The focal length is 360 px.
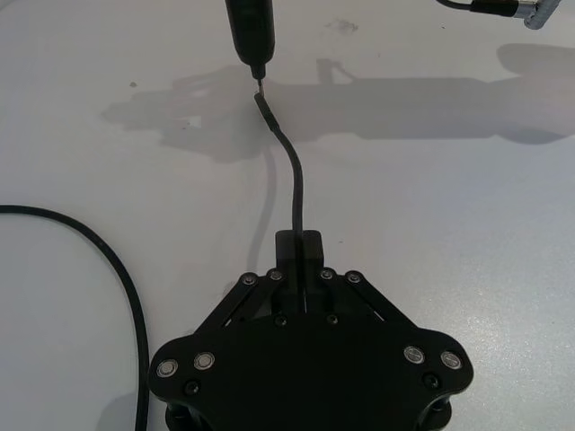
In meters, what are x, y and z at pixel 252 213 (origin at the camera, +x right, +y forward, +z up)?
(-0.021, 0.219, 0.002)

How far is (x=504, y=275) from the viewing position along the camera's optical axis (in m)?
0.22

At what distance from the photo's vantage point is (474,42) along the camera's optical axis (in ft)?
1.05

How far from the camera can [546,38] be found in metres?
0.33

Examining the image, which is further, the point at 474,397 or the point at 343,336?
the point at 474,397

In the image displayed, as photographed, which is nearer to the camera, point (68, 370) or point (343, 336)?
point (343, 336)

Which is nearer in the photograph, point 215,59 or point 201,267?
point 201,267

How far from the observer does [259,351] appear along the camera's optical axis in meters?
0.10

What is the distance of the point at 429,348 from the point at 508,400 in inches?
4.72

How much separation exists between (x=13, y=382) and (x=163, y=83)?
0.21m

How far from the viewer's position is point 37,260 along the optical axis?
0.631 ft

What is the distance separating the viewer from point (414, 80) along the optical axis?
0.29 meters

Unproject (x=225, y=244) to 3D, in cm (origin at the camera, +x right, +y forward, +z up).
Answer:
(-3.6, 20.5, -1.6)

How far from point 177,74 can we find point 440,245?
0.23m

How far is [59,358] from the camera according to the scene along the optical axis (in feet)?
0.56

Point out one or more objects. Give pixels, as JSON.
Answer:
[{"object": "cable", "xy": [297, 176]}]

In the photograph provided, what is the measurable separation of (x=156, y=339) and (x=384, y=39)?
30.5 centimetres

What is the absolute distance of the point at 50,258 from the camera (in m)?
0.19
